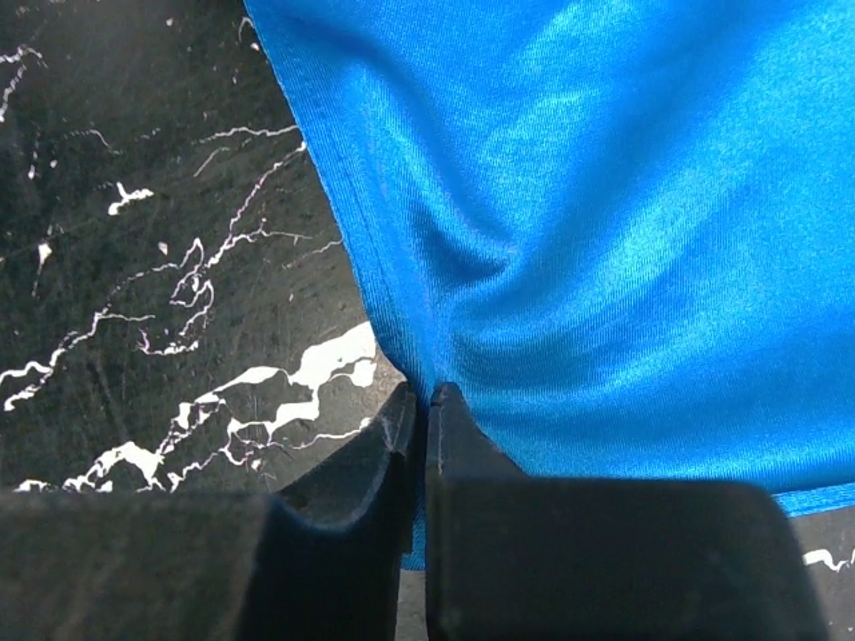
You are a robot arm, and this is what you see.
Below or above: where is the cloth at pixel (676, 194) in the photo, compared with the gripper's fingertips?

In the photo, the cloth at pixel (676, 194) is above the gripper's fingertips.

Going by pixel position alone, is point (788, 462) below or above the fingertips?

In the 2D image, point (788, 462) is below the fingertips.

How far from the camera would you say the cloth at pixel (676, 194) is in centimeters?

I'd estimate 14.6 centimetres.

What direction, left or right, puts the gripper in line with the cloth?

Right.

